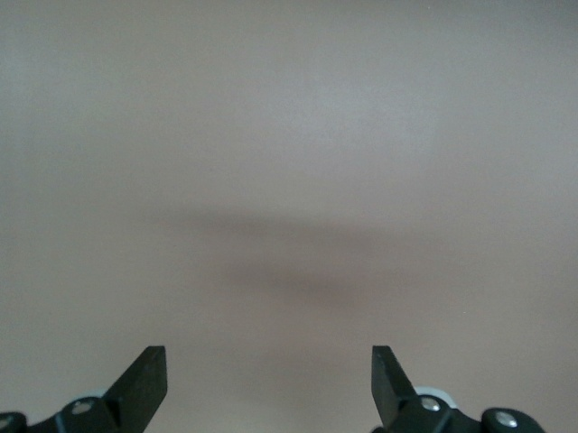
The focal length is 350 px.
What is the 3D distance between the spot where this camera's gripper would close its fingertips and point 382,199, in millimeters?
395

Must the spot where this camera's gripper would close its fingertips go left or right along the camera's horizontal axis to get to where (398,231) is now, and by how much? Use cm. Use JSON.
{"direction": "right", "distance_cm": 17.1}

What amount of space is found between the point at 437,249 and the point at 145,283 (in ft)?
1.52

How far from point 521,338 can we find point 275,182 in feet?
1.48

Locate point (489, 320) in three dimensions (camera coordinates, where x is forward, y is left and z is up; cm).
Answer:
(53.7, -30.5, -15.5)

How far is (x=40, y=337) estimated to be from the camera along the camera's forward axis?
597mm

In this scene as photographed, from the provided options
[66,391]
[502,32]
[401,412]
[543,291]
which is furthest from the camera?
[66,391]

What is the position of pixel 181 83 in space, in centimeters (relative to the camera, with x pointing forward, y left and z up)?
(51.2, 16.2, 20.2)

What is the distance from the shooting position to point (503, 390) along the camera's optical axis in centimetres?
55.4

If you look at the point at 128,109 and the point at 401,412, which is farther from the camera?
the point at 128,109

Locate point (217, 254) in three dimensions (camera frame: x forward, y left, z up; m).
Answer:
(0.552, 0.117, -0.054)

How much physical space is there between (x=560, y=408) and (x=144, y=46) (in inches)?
33.33

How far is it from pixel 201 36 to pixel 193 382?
0.55 metres

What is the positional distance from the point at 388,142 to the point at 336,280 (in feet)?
0.73

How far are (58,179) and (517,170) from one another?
0.70m

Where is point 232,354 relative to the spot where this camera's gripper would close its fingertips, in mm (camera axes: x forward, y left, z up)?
(413, 88, -159)

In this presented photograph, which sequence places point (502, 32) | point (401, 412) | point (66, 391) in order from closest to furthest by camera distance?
point (401, 412) → point (502, 32) → point (66, 391)

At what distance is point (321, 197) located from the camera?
1.723ft

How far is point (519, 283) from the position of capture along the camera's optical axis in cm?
52.4

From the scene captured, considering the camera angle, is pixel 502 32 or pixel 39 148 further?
pixel 39 148

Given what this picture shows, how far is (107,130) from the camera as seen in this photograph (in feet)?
1.74

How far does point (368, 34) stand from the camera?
484mm

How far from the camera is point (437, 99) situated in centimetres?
49.1

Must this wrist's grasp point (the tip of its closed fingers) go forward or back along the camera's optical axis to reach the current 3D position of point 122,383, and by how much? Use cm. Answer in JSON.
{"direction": "back", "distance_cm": 4.5}

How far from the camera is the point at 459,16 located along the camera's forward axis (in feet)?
1.55

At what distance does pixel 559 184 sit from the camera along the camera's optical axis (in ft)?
1.63

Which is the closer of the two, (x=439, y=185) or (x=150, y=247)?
(x=439, y=185)
